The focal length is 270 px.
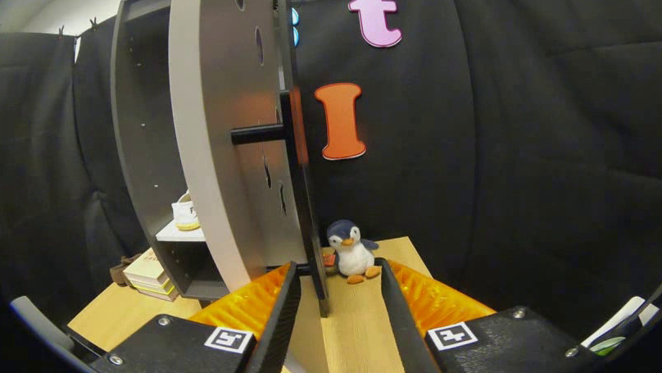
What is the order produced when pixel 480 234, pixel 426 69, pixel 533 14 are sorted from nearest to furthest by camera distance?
pixel 533 14 → pixel 426 69 → pixel 480 234

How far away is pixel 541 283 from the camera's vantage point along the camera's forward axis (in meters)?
0.762

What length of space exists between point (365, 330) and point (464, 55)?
3.775 ft

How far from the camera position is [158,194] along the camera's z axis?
0.567 meters

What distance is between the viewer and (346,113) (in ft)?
3.096

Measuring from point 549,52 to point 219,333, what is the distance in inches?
40.74

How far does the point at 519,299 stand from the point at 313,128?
1.229 metres

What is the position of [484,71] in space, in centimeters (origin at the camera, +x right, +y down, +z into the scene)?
(60.9, -49.8, 83.8)

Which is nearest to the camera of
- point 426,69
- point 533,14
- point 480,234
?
point 533,14

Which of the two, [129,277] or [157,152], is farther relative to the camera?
[129,277]

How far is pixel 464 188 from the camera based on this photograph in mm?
1043

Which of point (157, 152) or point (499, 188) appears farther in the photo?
point (499, 188)

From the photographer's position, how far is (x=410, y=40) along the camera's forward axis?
2.816 feet

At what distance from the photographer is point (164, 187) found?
0.597 metres

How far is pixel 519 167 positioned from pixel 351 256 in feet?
2.320

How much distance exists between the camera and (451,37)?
0.846 meters

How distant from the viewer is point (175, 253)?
0.597 meters

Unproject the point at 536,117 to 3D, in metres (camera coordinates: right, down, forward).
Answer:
(0.708, -0.244, 0.696)

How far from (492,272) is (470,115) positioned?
31.96 inches

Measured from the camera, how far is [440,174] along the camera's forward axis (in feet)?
3.364

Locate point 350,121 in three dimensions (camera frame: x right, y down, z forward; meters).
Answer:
(0.070, -0.270, 0.954)

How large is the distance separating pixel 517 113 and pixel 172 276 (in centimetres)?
122.0

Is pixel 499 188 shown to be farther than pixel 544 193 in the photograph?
Yes
